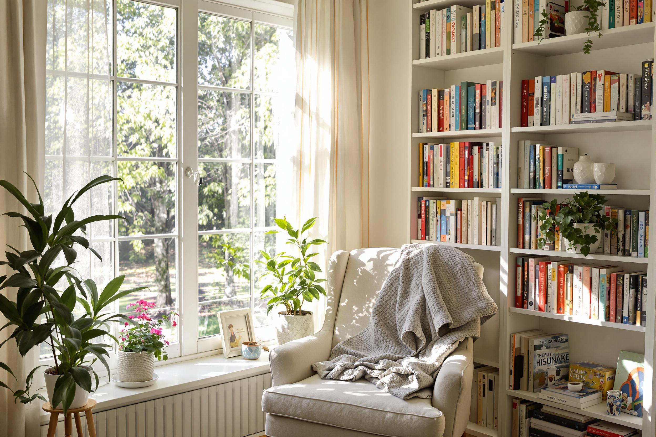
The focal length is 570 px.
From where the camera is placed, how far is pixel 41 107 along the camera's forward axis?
7.41 feet

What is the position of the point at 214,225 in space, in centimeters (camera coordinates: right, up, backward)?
(-62, -4, -310)

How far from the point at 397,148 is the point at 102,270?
183cm

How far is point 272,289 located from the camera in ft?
10.3

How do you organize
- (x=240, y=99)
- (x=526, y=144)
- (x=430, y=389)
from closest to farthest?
(x=430, y=389) < (x=526, y=144) < (x=240, y=99)

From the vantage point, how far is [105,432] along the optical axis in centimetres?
241

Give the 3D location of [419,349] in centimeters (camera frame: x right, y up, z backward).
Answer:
(41, -58, -252)

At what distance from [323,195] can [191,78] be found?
96cm

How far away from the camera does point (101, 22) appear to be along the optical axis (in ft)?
7.98

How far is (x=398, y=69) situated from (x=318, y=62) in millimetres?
525

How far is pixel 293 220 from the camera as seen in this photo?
3.21m

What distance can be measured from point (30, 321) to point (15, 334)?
0.07 m

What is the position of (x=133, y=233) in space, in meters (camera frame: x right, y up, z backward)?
(-0.96, -0.08, -2.79)

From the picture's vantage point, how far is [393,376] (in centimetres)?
231

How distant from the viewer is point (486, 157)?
9.35 ft

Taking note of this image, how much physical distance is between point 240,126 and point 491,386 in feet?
6.31

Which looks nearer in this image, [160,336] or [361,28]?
[160,336]

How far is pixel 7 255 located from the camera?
6.30ft

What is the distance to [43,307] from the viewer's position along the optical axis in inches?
79.0

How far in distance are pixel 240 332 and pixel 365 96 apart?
156cm

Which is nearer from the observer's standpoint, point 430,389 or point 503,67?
point 430,389

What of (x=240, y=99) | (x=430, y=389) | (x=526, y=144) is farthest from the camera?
(x=240, y=99)
